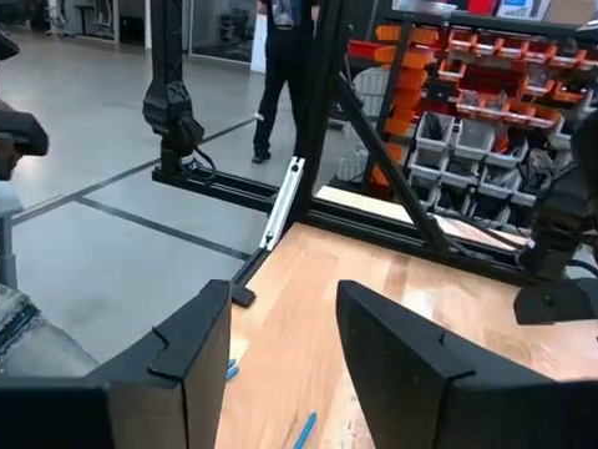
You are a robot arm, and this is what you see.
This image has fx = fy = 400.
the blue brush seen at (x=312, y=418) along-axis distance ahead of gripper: 0.168 m
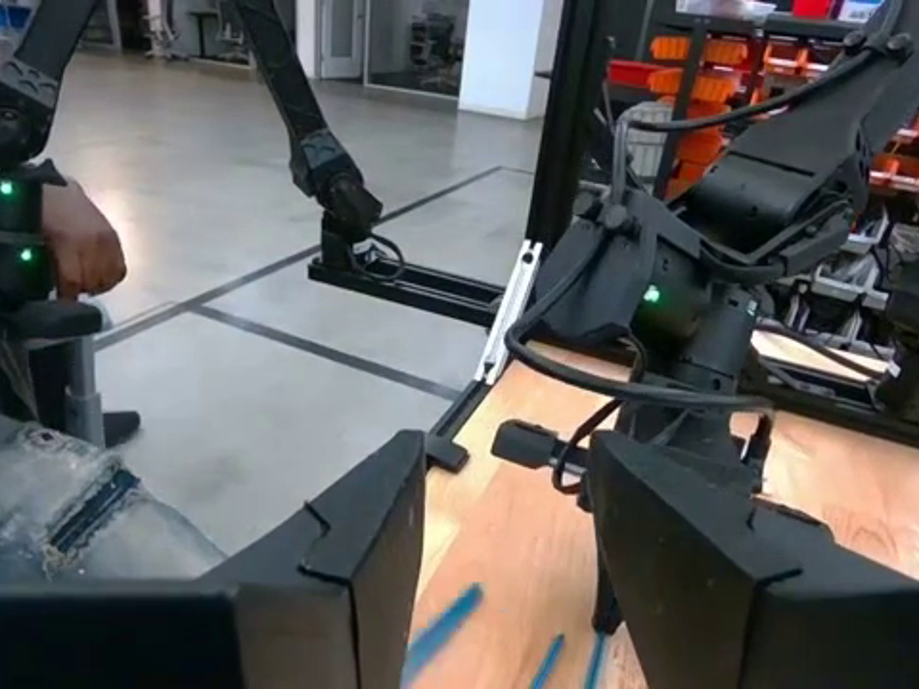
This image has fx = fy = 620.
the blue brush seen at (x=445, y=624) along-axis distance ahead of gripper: 0.174 m
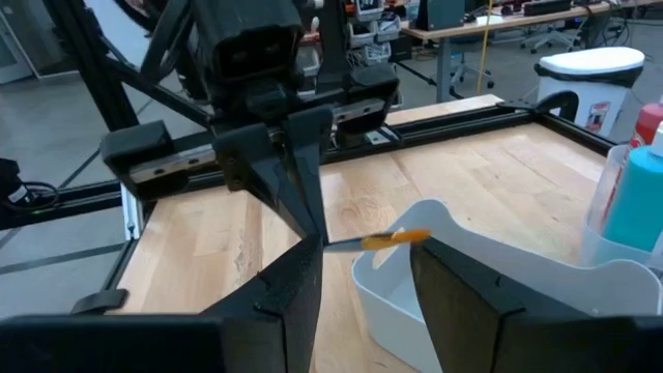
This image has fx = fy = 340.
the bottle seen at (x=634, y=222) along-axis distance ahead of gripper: 0.147 m
